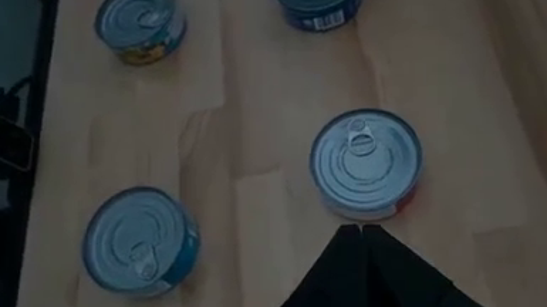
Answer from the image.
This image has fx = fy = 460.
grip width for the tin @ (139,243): 8 cm
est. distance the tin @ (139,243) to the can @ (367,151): 19 cm
